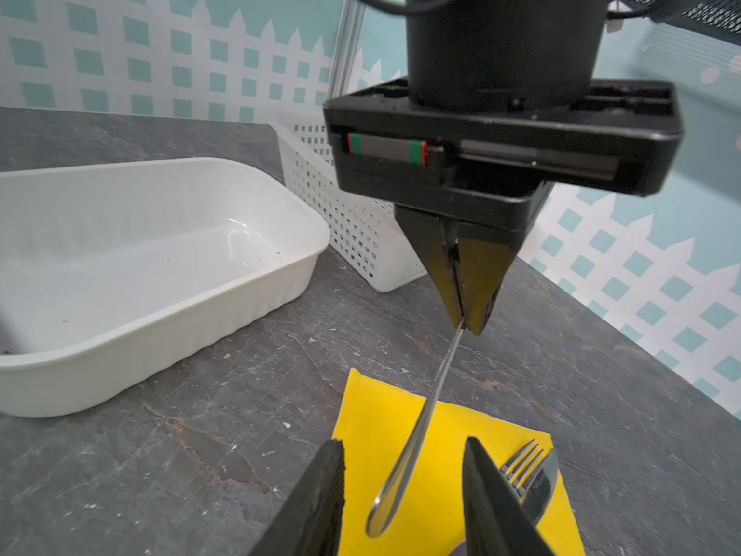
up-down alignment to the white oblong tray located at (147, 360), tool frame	down 4.6cm
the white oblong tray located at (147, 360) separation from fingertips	18.8cm
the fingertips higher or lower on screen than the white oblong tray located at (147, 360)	lower
